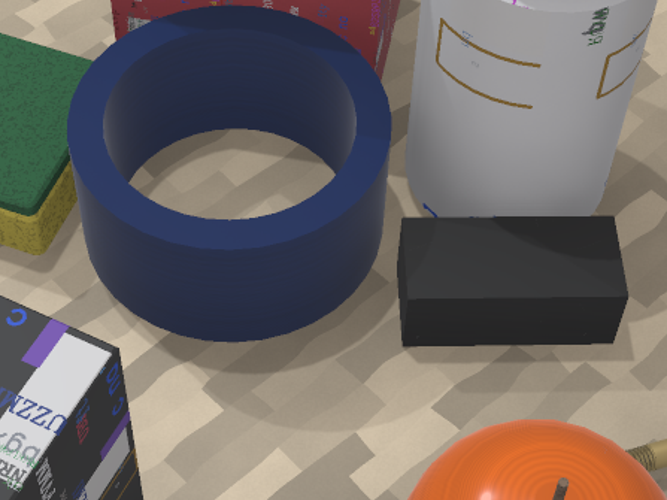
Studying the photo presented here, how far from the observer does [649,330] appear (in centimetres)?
46.3

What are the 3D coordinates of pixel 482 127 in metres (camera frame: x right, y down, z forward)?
(0.044, -0.036, 0.433)

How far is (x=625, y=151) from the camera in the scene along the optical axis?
1.661 ft

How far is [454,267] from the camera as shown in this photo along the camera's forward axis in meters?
0.44

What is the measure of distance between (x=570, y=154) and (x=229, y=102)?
121 mm

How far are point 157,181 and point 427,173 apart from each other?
91mm

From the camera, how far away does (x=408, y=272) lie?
44.1 centimetres

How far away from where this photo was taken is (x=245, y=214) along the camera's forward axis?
0.48 meters

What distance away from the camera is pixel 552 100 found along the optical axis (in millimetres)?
418

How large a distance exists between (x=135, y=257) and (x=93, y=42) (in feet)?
0.41

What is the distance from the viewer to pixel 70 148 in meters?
0.44

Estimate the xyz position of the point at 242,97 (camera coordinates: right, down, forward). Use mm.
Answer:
(-30, -51, 494)

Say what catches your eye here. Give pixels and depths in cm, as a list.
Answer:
- block [509, 281]: 44.0 cm

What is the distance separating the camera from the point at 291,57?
47.2 centimetres
